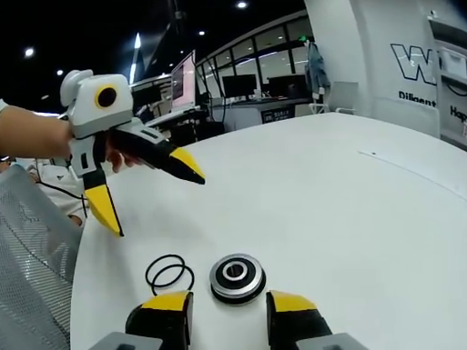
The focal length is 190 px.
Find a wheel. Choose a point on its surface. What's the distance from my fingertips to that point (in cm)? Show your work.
Where the fingertips would meet: pixel (228, 289), depth ~ 12.5 cm
Wheel: pixel (238, 278), depth ~ 13.5 cm
Ahead = object depth - fingertip depth = 13.5 - 12.5 = 1.0 cm
Right of the fingertips ~ 0.7 cm
Down from the fingertips ~ -0.5 cm
Straight-line distance = sqrt(ahead**2 + right**2 + down**2) = sqrt(1.0**2 + 0.7**2 + (-0.5)**2) = 1.3 cm
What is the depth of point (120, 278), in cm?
17.6
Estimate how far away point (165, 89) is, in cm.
353.2
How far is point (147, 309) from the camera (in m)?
0.079
